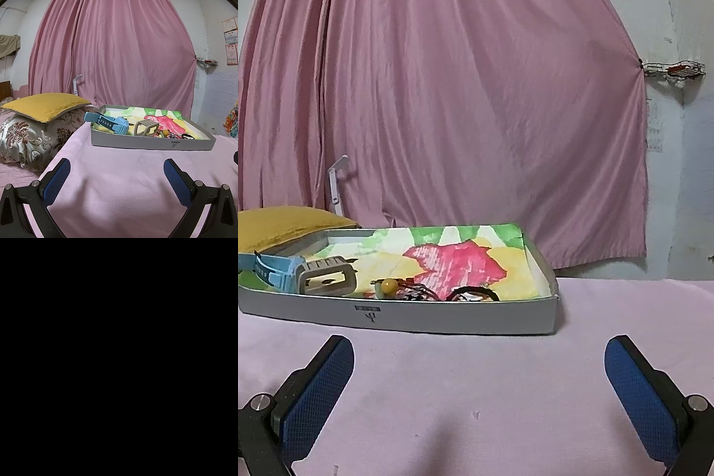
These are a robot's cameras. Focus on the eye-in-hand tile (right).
<question>Estimate the true distance between the shallow grey box located at <402, 314> and the yellow bead located at <390, 285>. Round it. Don't use digits.</question>
<answer>Six centimetres</answer>
<question>Estimate the true distance between pixel <537, 57> and pixel <446, 200>. Round it. Don't use digits.</question>
<answer>Eighty centimetres</answer>
<question>Estimate the true distance between pixel <529, 69> and pixel <577, 192>. Round it. Don't use digits.</question>
<answer>Sixty centimetres</answer>
